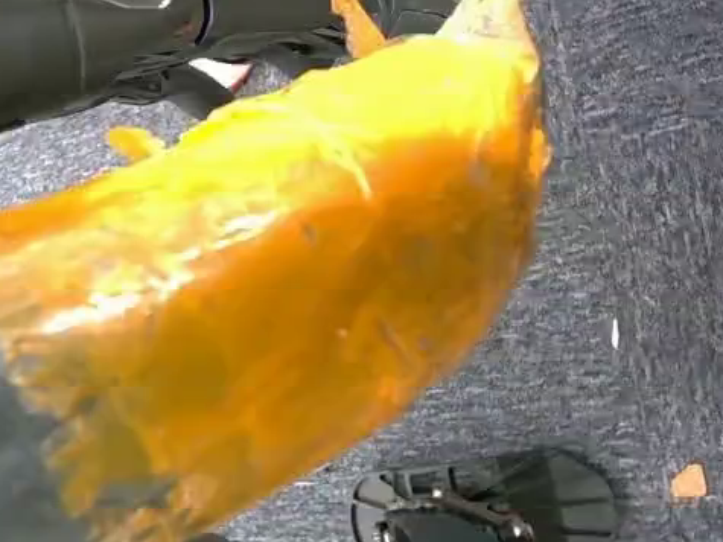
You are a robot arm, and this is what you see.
<question>Give me the depth of the surface at (685, 267). Report lengths in centimeters. No need to be exact.</question>
<answer>~56cm</answer>
<question>distance camera the surface at (496, 446)
Report lengths in centimeters. No need to be exact.</question>
<answer>~60cm</answer>
<question>Need depth of the surface at (614, 267) from the camera. Report lengths in centimeters. No need to be exact.</question>
<answer>~58cm</answer>
